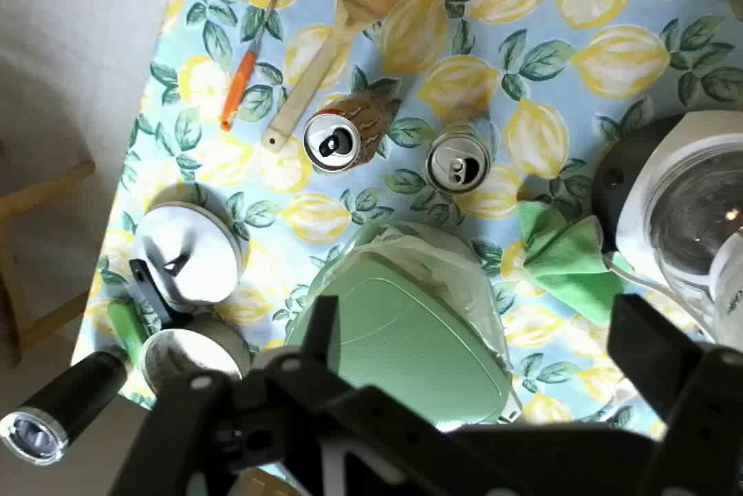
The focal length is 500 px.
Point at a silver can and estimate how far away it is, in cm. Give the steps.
Location: (457, 159)
Edges: (433, 185), (480, 138)
Apparent span = sqrt((480 - 433)^2 + (185 - 138)^2) = 66 px
Physical span ≈ 5.7 cm
Depth = focal length * physical span / apparent span = 500 * 5.7 / 66 = 43.2 cm
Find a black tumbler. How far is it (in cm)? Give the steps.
Location: (38, 429)
Edges: (51, 381), (86, 427)
Apparent span = sqrt((86 - 51)^2 + (427 - 381)^2) = 58 px
Physical span ≈ 8.4 cm
Depth = focal length * physical span / apparent span = 500 * 8.4 / 58 = 72.4 cm
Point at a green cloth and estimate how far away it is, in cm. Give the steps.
Location: (564, 264)
Edges: (519, 220), (623, 288)
Apparent span = sqrt((623 - 519)^2 + (288 - 220)^2) = 124 px
Physical span ≈ 14.7 cm
Depth = focal length * physical span / apparent span = 500 * 14.7 / 124 = 59.3 cm
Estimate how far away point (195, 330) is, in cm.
71.7
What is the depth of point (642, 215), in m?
0.525
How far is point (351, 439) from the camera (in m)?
0.087
